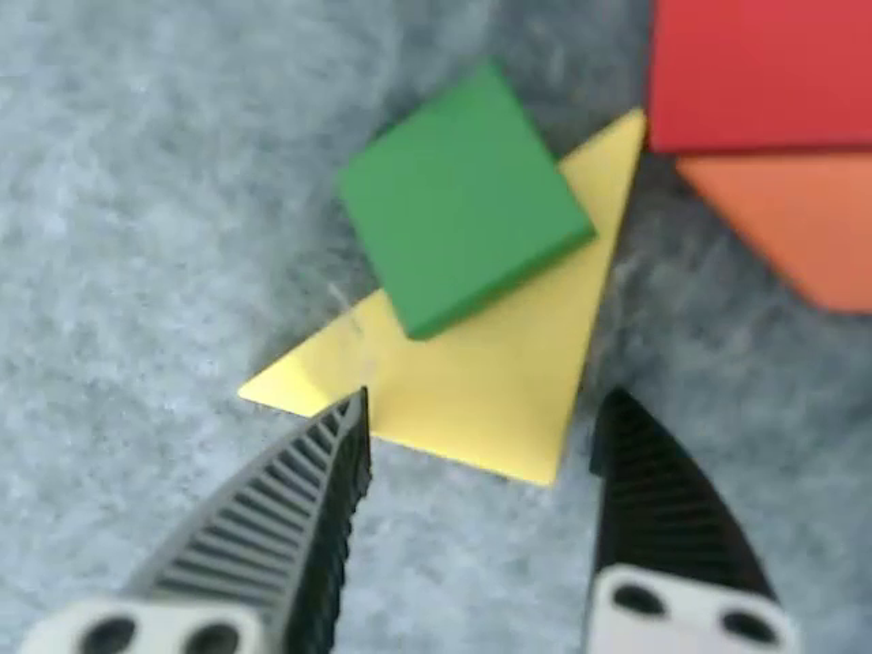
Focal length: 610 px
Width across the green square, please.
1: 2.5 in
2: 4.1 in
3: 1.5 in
3
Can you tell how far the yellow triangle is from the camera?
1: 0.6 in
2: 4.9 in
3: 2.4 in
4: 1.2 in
2
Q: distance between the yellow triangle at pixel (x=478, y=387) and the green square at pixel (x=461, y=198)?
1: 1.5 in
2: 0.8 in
1
